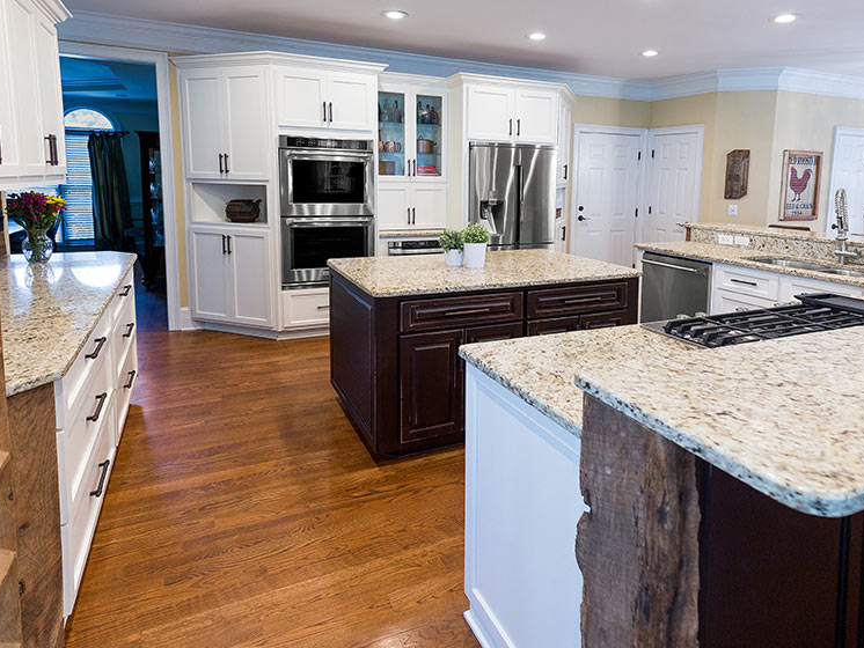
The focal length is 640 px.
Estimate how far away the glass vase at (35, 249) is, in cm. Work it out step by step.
Edge pixels: (21, 247), (54, 247)
Real size ~ 17.7 cm
Size in pixels = 54 - 21 = 33 px
Distance = focal length * real size / size in pixels = 640 * 17.7 / 33 = 343.3 cm
